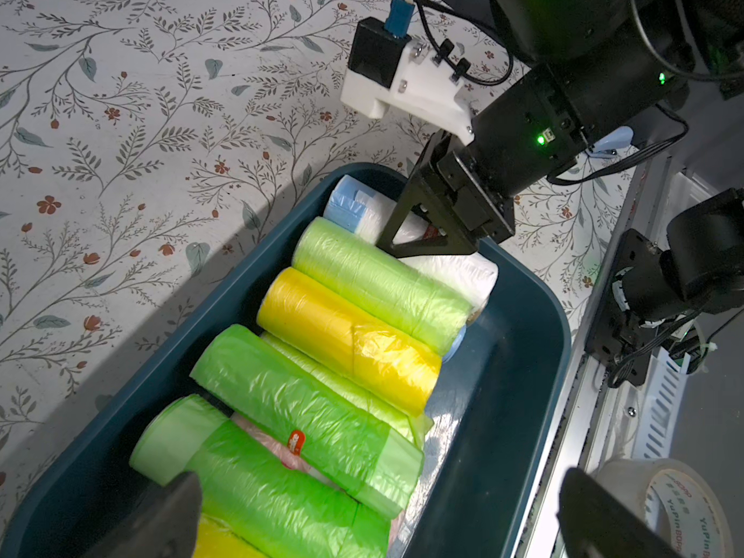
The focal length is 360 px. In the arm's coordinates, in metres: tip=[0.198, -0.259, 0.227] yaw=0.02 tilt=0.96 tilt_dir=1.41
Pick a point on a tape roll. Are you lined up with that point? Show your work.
Tape roll: pixel (682, 513)
Going straight down, the gripper lands at: (318, 481)
Offset right in the picture ~ 0.338 m
Offset up in the picture ~ -0.028 m
Picture right, in the arm's axes = (cos(yaw), sin(yaw)) = (cos(0.02), sin(0.02)) = (1.000, 0.020)
Picture up, in the arm's axes = (-sin(yaw), cos(yaw)) = (-0.020, 1.000)
Move = offset right * picture right + offset up * picture up = 0.338 * (1.000, 0.020) + (-0.028) * (-0.020, 1.000) = (0.339, -0.021) m
Target = tip + move = (0.198, -0.259) + (0.339, -0.021) = (0.537, -0.280) m
Distance to move = sqrt(0.339**2 + (-0.021)**2) = 0.340 m
Lined up (within 0.02 m)? 0.340 >= 0.02, so no
